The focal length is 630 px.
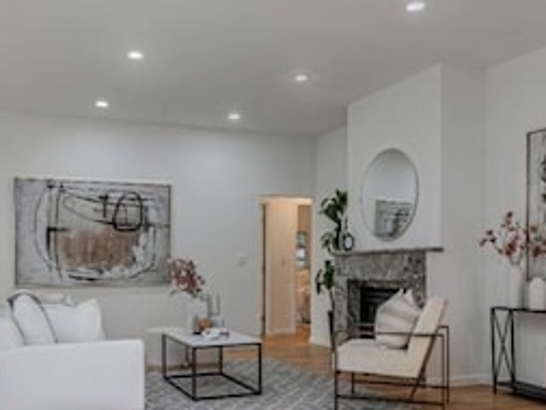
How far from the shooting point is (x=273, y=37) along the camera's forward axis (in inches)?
188

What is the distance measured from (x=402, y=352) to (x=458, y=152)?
6.62ft

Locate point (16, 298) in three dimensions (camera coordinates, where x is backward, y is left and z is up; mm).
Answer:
(-3975, 1667, -616)

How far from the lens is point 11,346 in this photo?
11.5 feet

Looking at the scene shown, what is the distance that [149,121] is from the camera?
723 cm

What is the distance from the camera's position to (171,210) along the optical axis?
285 inches

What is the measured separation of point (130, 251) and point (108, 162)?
3.33ft

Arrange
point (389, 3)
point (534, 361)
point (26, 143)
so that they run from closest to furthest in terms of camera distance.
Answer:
point (389, 3) < point (534, 361) < point (26, 143)

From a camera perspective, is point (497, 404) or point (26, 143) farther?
point (26, 143)

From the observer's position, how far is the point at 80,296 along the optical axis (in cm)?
677

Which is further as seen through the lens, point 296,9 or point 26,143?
point 26,143

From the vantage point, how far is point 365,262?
6265mm

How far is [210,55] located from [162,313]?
3245 mm

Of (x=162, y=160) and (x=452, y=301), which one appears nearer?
(x=452, y=301)

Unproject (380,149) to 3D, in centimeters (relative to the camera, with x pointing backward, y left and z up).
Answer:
(-620, -103, 50)

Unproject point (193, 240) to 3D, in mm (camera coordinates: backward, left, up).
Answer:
(-7321, 942, -439)

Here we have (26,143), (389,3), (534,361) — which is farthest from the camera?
(26,143)

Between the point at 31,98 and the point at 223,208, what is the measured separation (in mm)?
2462

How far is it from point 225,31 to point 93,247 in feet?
10.7

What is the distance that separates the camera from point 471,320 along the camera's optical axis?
5455 millimetres

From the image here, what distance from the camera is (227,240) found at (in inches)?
296

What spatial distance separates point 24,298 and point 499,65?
13.9 feet

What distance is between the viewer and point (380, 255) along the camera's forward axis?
19.8 ft
